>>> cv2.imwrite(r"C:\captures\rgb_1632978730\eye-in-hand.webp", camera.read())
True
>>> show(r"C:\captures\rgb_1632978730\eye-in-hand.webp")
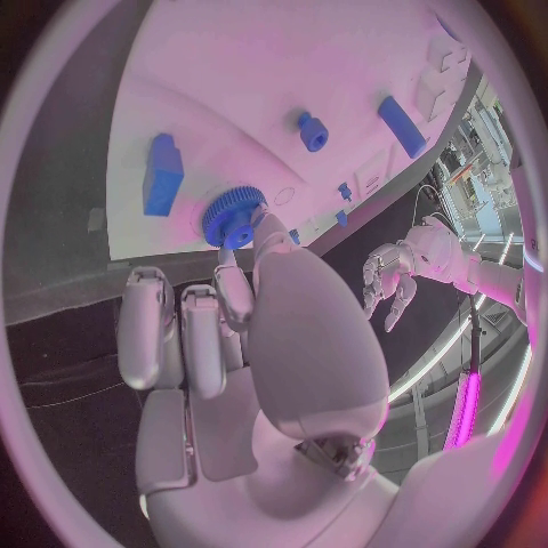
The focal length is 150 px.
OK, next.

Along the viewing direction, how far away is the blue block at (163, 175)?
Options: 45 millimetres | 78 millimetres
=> 45 millimetres
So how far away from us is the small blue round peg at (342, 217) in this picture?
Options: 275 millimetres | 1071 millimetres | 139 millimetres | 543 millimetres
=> 275 millimetres
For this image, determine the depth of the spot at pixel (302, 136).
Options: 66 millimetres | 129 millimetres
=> 66 millimetres
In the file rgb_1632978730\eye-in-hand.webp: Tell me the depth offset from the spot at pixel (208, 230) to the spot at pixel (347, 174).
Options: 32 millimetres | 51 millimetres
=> 51 millimetres
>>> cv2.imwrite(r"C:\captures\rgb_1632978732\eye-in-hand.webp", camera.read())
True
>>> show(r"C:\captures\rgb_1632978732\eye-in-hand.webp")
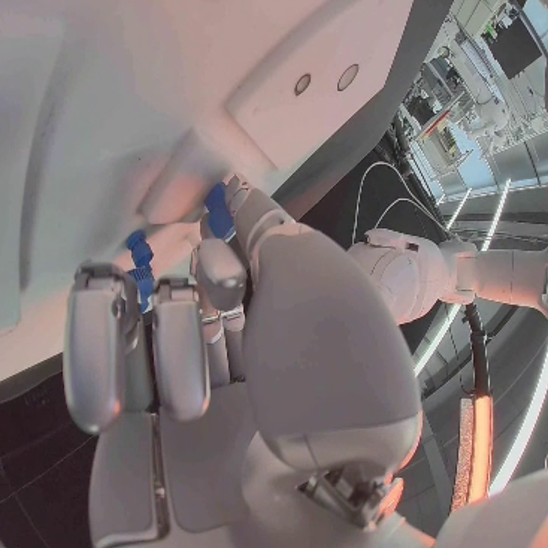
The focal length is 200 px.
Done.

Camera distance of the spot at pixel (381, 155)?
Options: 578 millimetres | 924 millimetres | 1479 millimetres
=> 578 millimetres
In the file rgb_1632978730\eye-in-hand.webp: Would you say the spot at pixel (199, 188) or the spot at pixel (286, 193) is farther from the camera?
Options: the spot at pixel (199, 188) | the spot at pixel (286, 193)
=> the spot at pixel (286, 193)
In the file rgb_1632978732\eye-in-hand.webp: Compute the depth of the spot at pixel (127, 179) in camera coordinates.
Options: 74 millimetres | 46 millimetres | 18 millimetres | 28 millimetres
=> 74 millimetres
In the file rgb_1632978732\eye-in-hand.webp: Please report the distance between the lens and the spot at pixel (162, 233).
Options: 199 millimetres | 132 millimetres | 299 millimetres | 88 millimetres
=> 132 millimetres
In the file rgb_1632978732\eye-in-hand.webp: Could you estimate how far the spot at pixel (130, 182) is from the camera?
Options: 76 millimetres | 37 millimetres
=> 76 millimetres
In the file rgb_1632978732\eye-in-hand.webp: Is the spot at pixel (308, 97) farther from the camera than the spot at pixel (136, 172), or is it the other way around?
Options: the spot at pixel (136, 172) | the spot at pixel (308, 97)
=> the spot at pixel (308, 97)
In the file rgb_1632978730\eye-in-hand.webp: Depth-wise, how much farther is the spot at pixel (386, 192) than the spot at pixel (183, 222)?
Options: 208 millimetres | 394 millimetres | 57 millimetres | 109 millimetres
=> 208 millimetres
